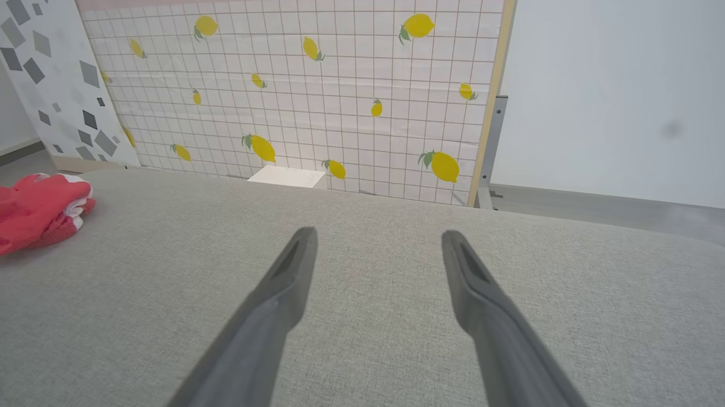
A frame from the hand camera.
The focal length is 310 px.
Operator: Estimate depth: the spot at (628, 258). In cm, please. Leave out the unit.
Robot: 33.0
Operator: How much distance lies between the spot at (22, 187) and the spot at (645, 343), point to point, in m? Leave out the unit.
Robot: 0.641
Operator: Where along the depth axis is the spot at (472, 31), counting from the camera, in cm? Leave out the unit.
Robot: 72.7
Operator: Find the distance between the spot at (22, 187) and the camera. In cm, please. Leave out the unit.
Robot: 34.9
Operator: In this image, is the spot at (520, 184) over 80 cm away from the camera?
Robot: Yep
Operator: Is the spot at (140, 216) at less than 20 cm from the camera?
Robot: Nope
